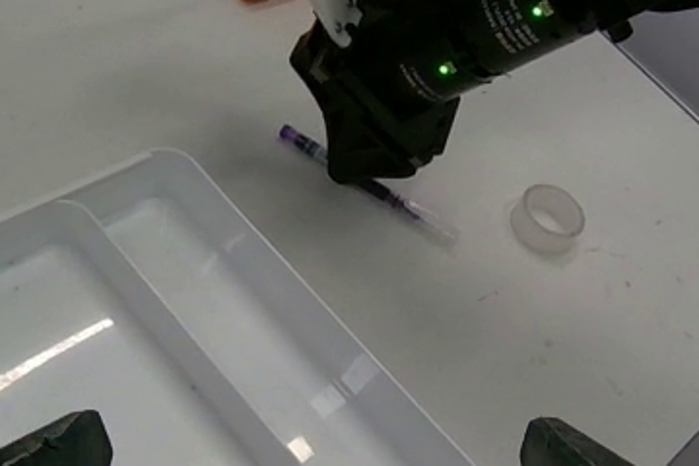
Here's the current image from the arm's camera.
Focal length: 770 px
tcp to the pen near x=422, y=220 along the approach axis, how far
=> It's 12.5 in.
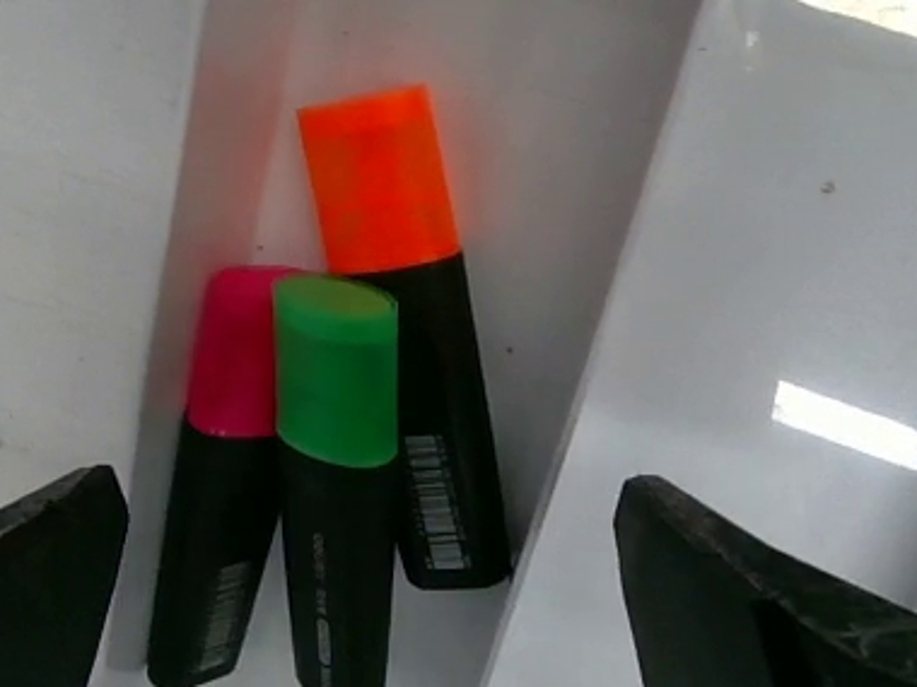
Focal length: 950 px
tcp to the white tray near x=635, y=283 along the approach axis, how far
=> It's 2.0 in.
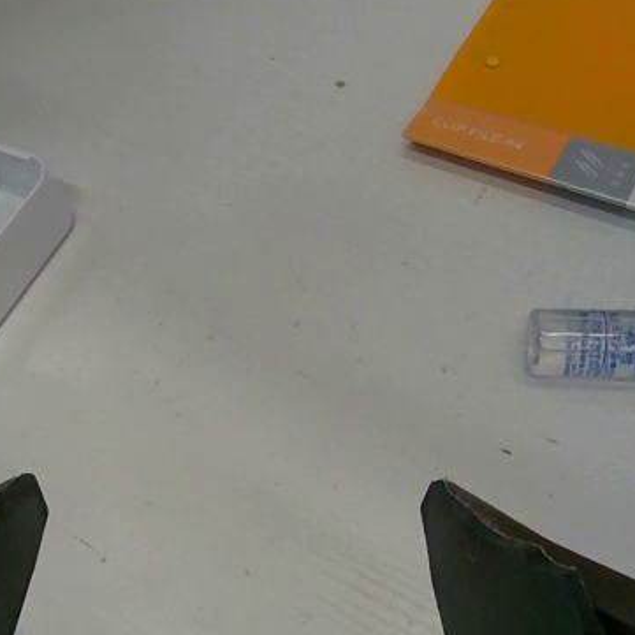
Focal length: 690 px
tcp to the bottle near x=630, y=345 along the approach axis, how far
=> It's 5.5 in.
